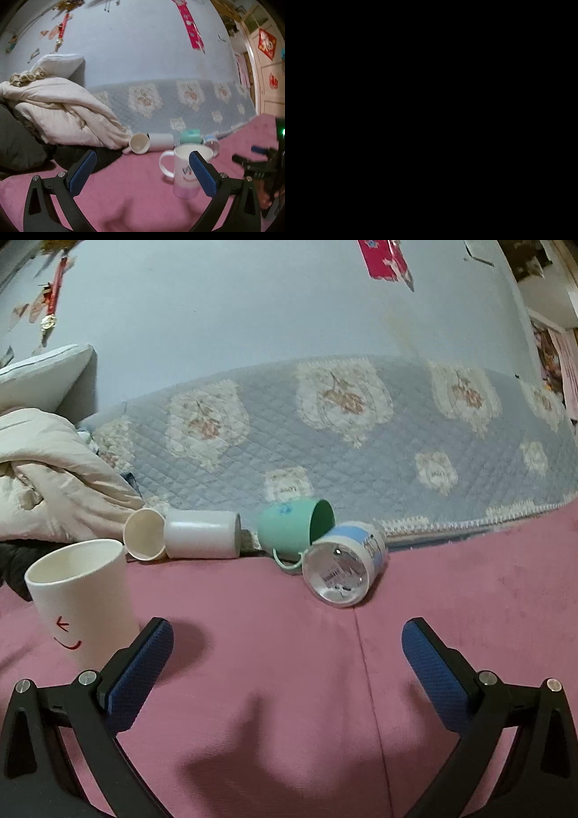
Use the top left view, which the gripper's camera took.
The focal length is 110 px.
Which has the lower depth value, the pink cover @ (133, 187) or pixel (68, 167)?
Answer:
pink cover @ (133, 187)
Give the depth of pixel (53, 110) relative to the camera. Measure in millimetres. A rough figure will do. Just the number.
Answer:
275
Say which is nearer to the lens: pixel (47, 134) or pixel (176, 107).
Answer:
pixel (47, 134)
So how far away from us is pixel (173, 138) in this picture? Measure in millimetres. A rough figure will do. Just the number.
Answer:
445
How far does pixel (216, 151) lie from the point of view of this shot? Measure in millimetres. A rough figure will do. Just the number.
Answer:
351
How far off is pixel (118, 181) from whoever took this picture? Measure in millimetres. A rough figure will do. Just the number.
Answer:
251
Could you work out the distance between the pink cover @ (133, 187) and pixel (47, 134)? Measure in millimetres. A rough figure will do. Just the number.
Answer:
286
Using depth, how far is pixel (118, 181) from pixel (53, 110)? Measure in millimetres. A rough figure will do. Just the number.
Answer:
297
